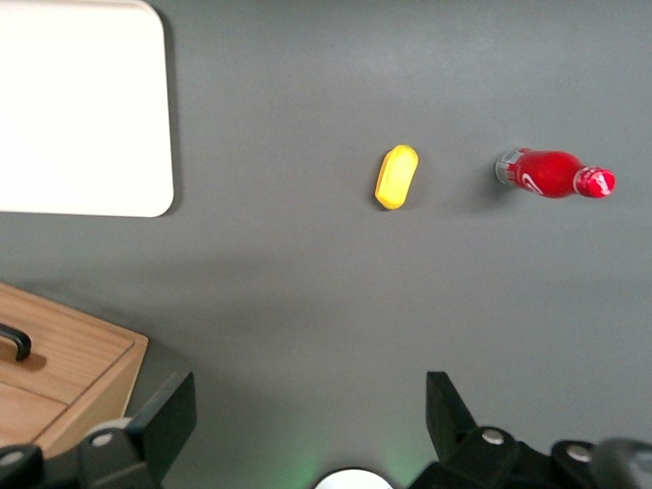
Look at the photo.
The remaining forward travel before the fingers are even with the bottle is 27.1 centimetres.
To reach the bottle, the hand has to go right.
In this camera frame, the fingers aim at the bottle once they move up.
